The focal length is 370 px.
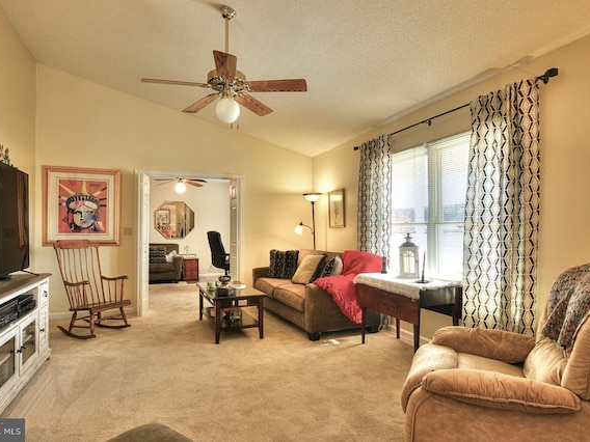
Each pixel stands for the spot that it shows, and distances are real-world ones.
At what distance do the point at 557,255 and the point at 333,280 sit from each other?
6.70 ft

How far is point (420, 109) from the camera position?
394 centimetres

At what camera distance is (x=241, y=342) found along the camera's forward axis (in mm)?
3807

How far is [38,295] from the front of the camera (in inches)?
118

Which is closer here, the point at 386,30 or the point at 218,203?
the point at 386,30

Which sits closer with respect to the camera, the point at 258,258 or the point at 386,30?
the point at 386,30

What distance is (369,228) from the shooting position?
177 inches

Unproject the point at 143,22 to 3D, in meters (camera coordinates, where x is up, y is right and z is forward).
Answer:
(1.82, -1.38, 3.36)

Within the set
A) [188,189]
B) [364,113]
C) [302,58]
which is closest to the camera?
[302,58]

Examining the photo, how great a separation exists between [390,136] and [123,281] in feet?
12.5

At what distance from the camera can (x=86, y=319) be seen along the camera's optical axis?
4.48m

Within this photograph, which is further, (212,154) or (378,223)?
(212,154)

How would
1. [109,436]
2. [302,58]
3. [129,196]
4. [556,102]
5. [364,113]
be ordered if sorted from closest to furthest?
[109,436]
[556,102]
[302,58]
[364,113]
[129,196]

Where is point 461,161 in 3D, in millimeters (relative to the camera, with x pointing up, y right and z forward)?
(553, 1541, 3479)

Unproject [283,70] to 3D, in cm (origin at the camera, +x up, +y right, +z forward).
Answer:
(152, -12, 372)

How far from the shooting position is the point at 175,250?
8532 millimetres

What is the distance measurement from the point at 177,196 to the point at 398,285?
23.2ft

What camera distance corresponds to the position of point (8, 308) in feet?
7.95

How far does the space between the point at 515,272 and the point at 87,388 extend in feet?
10.8

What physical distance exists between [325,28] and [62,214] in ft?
13.4

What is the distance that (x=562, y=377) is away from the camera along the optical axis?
1529mm

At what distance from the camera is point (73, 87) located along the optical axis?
191 inches

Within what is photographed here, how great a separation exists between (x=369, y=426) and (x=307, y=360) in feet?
3.84
